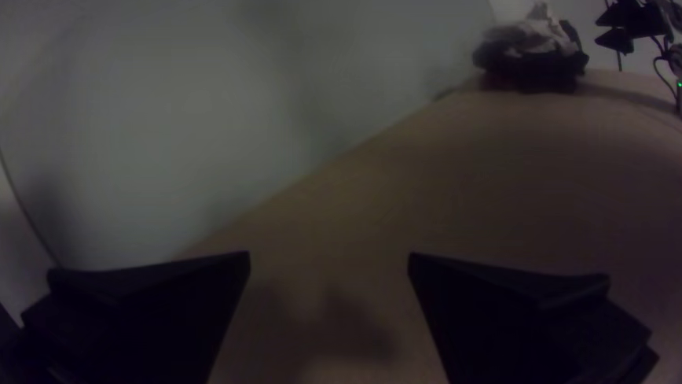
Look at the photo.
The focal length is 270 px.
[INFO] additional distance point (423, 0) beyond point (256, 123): 10.1 cm.
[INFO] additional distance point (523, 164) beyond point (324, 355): 9.3 cm.
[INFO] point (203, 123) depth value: 57.4 cm.
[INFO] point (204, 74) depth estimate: 53.9 cm.
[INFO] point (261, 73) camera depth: 59.9 cm.
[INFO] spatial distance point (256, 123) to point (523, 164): 57.3 cm.
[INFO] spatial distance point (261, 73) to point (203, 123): 18.6 cm.
